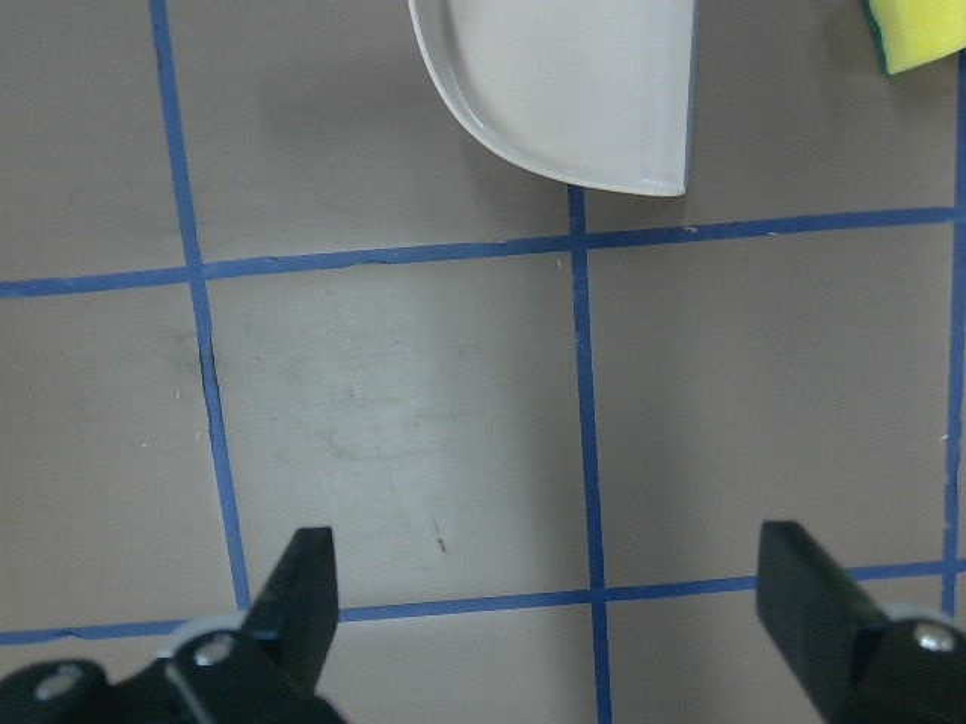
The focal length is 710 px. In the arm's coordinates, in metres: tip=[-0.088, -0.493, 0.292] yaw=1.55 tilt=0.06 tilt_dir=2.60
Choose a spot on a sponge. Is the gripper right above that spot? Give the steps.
Sponge: pixel (916, 30)
Spot straight below the gripper: (511, 348)
Gap right in the picture: about 0.231 m
Gap up in the picture: about 0.181 m
Picture right, in the arm's axes = (cos(yaw), sin(yaw)) = (cos(1.55), sin(1.55)) = (0.021, 1.000)
Picture up, in the arm's axes = (-sin(yaw), cos(yaw)) = (-1.000, 0.021)
Move = gap right * picture right + gap up * picture up = 0.231 * (0.021, 1.000) + 0.181 * (-1.000, 0.021) = (-0.176, 0.235) m
Goal = tip + move = (-0.088, -0.493) + (-0.176, 0.235) = (-0.264, -0.258) m
Distance to move = sqrt((-0.176)^2 + 0.235^2) = 0.294 m
Lined up (within 0.02 m)? 0.294 >= 0.02, so no
